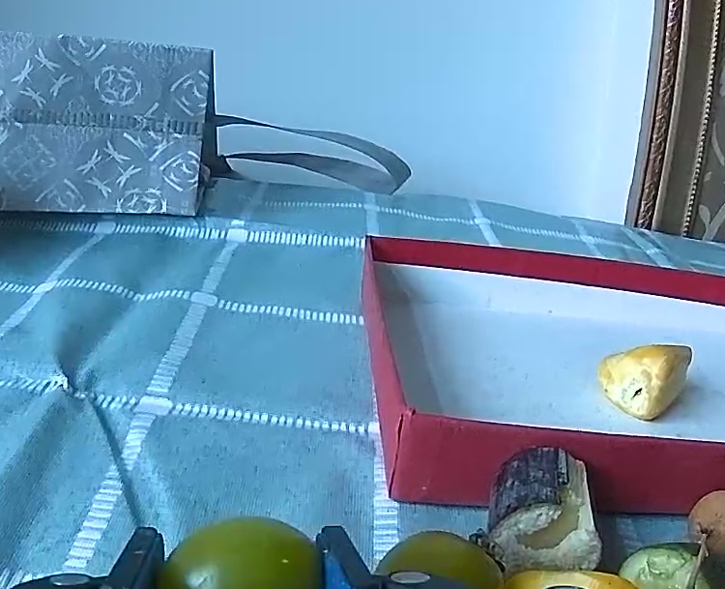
depth separation the point at x=585, y=372 to the point at x=238, y=194: 22.0 cm
camera depth of the point at x=523, y=17: 71.8 cm
viewer distance to the point at x=227, y=511: 21.8 cm
the point at x=573, y=450 distance to camera: 22.3 cm
